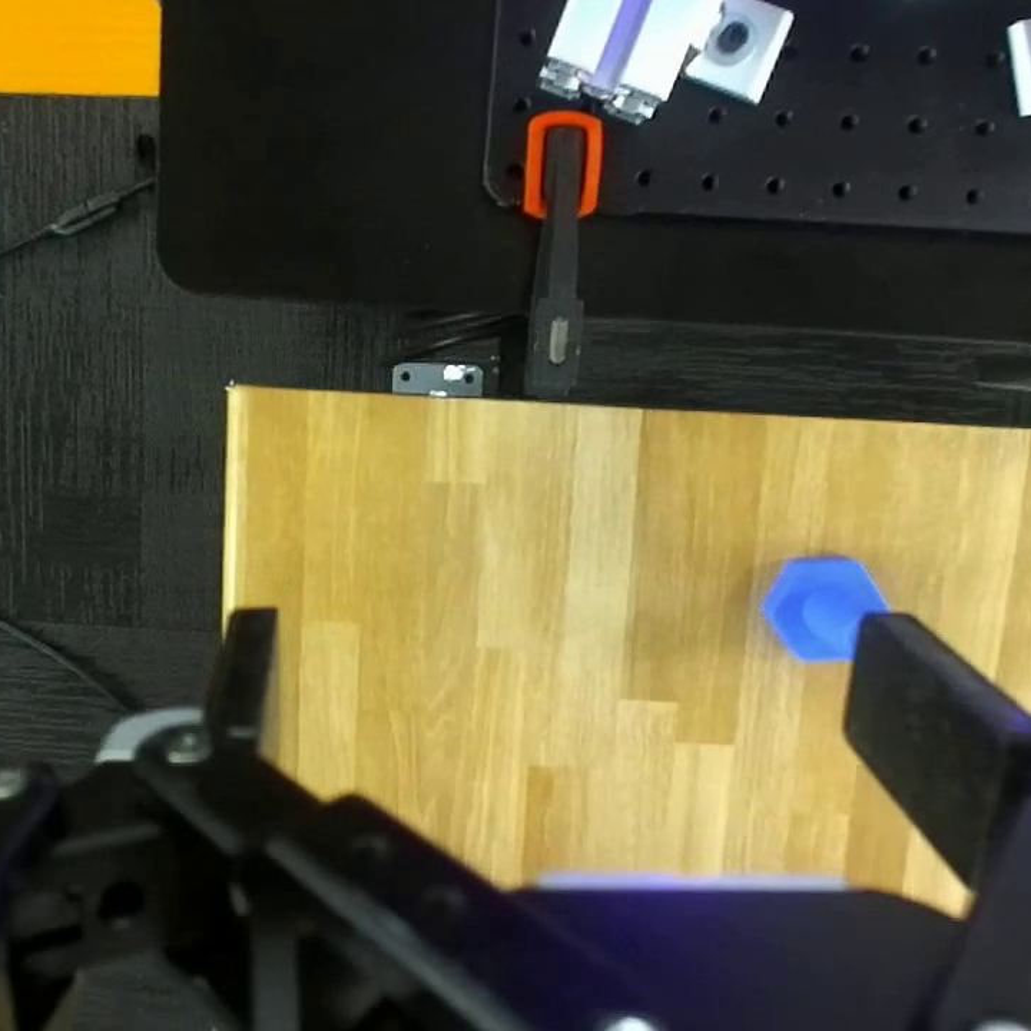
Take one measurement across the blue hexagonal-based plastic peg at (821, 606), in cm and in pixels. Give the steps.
Physical size ≈ 4.8 cm
Endpoints: (789, 651), (855, 560)
Size in the image = √((855 − 789)² + (651 − 560)²) = 112 px
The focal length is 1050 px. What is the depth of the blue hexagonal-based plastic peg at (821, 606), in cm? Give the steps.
Distance from the camera = focal length × physical size ÷ size in the image = 1050 × 4.8 ÷ 112 = 45.0 cm
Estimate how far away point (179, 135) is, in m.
0.45
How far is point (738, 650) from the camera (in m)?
0.48
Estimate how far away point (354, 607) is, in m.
0.49
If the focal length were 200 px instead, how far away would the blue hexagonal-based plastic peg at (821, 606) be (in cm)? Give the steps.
Distance from the camera = focal length × physical size ÷ size in the image = 200 × 4.8 ÷ 112 = 8.6 cm
